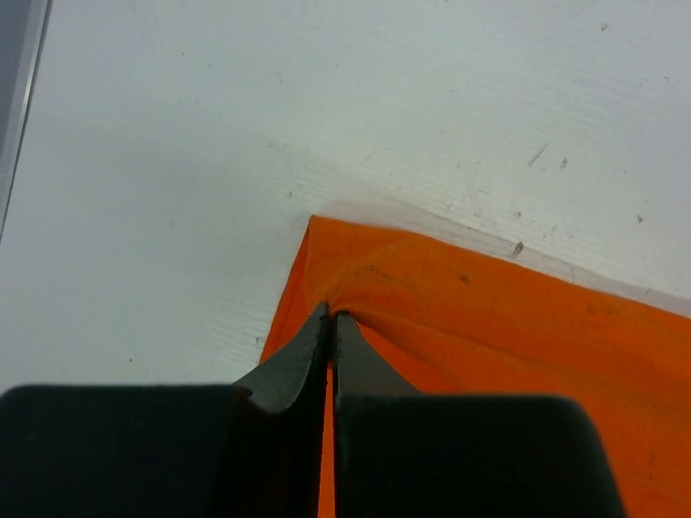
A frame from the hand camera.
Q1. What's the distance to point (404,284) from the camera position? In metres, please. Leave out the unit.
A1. 0.238

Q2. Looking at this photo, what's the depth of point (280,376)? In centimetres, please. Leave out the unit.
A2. 8.6

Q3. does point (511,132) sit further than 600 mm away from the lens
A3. No

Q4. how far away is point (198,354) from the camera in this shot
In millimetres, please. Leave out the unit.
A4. 268

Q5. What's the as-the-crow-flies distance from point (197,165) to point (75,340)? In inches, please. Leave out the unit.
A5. 5.6

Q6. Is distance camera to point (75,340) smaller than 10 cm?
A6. No

